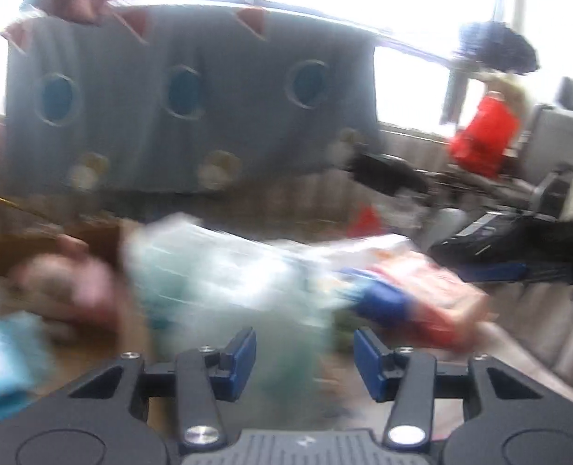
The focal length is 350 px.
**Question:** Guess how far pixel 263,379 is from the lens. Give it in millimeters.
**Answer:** 263 millimeters

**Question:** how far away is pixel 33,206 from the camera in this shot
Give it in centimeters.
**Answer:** 142.1 centimeters

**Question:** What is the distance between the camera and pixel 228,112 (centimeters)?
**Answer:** 145.0 centimeters

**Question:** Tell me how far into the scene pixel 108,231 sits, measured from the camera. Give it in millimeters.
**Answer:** 435 millimeters

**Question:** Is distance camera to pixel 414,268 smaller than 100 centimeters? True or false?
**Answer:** true

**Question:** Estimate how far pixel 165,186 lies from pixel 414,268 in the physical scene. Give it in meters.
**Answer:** 1.264 meters

